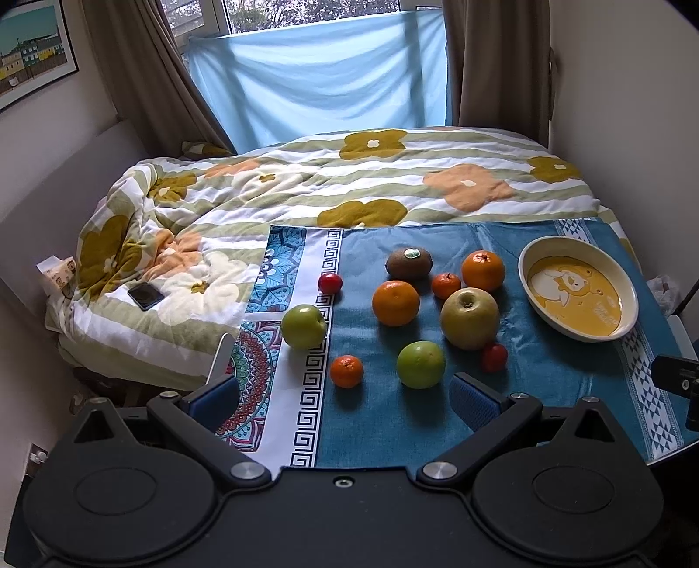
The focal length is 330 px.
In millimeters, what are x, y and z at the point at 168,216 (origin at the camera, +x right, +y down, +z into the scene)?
(-642, -318, 1040)

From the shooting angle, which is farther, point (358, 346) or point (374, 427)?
point (358, 346)

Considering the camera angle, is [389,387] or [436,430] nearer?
[436,430]

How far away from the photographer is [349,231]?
1.855 feet

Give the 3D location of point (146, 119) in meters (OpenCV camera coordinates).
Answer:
(-1.093, -1.018, 1.347)

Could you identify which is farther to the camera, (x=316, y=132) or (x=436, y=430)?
(x=316, y=132)

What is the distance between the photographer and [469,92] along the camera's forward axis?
1246mm

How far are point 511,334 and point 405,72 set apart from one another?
1.562 m

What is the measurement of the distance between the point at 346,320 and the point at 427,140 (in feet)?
3.534

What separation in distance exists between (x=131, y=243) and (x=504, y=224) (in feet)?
3.480

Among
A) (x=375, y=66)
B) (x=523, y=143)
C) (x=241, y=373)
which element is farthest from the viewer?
(x=375, y=66)

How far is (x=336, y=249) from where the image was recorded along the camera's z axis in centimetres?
53.8

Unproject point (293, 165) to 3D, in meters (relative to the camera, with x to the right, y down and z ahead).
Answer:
(-0.201, -0.551, 1.212)

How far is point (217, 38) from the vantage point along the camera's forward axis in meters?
1.163

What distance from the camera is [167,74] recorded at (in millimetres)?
1183

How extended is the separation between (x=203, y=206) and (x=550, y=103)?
5.422 ft

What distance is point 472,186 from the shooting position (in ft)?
3.125

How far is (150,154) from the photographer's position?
1.473 m

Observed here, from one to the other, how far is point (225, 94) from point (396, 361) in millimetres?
1750

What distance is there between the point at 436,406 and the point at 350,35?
167.8 centimetres

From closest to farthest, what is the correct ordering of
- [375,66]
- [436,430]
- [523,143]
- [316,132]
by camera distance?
[436,430] → [523,143] → [375,66] → [316,132]

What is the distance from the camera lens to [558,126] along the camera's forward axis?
115.2 cm

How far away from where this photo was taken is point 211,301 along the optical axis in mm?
776
